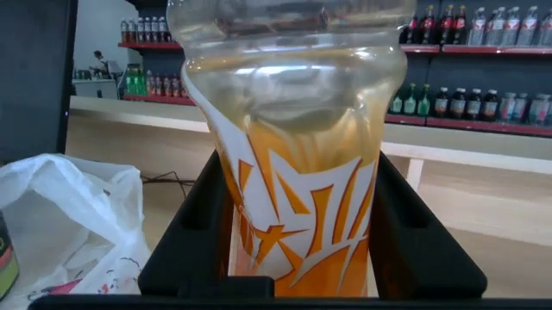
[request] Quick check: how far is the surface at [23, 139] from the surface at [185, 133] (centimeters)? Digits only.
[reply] 27.9
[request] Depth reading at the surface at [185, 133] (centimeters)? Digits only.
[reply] 63.8
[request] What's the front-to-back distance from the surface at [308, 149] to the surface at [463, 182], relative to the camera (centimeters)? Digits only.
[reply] 39.3
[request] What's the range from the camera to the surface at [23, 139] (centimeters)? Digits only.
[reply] 49.3
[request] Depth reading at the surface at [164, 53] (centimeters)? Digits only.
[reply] 231.2
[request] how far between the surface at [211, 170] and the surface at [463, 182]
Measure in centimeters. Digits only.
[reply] 50.5
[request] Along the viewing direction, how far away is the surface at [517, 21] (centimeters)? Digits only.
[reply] 149.3
